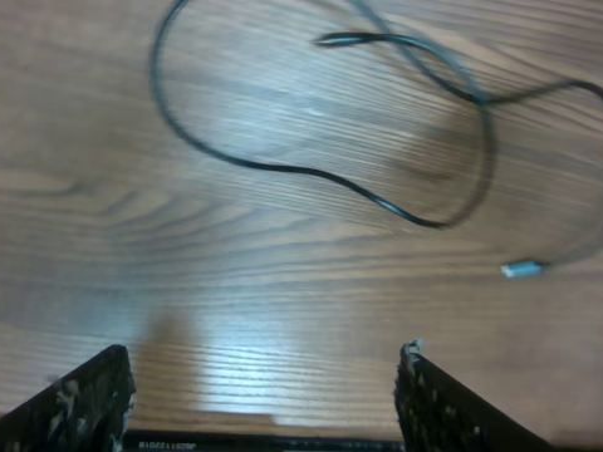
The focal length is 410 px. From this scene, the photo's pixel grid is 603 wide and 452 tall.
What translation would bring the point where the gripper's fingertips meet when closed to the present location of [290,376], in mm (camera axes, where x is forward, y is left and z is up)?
(268, 2, -100)

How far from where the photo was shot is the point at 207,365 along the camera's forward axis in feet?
1.120

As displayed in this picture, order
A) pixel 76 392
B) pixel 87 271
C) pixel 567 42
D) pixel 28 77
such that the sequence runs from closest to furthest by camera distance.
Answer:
pixel 76 392
pixel 28 77
pixel 87 271
pixel 567 42

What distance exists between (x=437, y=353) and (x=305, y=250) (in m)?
0.170

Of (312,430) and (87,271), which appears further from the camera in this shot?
(312,430)

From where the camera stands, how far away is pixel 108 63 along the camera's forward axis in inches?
10.76

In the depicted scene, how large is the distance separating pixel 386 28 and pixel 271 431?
1.167 ft

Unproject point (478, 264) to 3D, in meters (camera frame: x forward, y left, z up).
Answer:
(0.384, -0.160, -0.035)

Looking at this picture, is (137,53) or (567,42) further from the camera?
(567,42)

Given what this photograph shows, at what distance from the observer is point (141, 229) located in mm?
303

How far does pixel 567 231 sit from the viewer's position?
0.400m

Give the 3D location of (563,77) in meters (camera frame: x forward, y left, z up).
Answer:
(0.363, -0.222, 0.127)

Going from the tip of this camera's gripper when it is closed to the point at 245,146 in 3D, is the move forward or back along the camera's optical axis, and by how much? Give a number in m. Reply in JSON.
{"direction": "forward", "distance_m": 0.214}

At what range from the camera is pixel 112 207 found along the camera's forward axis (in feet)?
0.967

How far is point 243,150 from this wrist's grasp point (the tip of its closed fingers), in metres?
0.236

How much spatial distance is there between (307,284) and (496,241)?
179 millimetres

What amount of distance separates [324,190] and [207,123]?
10.5 cm

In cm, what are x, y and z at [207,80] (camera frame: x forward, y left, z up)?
(29.2, 6.8, 10.5)

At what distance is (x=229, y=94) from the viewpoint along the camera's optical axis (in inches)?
11.72

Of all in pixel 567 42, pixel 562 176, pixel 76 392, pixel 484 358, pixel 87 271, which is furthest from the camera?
pixel 484 358

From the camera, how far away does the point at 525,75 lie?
35.4 centimetres

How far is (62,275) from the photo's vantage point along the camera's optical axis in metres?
0.296

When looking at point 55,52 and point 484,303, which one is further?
point 484,303

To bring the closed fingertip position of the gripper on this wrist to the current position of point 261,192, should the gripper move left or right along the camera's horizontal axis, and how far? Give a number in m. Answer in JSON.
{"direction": "left", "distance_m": 0.023}

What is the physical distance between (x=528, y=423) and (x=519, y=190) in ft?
0.831

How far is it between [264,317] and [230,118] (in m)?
0.164

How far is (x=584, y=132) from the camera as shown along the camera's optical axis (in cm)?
38.0
